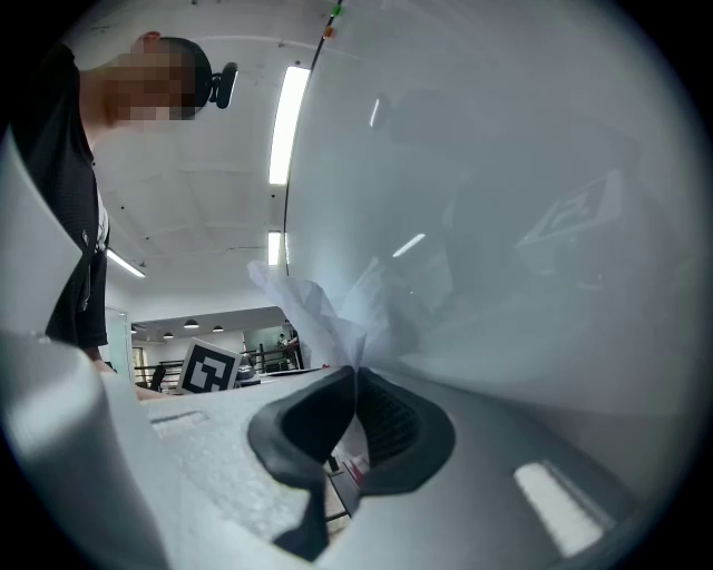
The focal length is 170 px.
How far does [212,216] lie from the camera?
2.664m

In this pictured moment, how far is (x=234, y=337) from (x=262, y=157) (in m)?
5.367

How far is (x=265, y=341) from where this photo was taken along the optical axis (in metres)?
5.066

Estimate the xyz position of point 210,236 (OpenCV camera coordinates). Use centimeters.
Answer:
(-335.0, -106.7, 305.5)

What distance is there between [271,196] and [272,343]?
4.407 metres

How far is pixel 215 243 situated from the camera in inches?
128.13

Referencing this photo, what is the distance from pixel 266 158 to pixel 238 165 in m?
0.469

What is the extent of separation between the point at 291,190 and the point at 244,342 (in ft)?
19.665

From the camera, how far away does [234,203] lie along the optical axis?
8.523 ft

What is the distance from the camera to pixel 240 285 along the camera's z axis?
375.6 cm

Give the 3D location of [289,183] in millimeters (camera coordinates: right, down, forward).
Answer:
(-246, -365, 536)

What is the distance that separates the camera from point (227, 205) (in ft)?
8.488

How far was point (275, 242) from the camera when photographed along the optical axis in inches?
109.74

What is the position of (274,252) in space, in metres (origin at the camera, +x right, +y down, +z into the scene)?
(-1.589, -0.602, 3.042)

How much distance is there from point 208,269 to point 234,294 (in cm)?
90.9

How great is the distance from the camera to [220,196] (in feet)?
7.738

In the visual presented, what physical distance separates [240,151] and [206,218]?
1693mm

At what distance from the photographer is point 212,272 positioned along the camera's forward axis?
3.428 metres
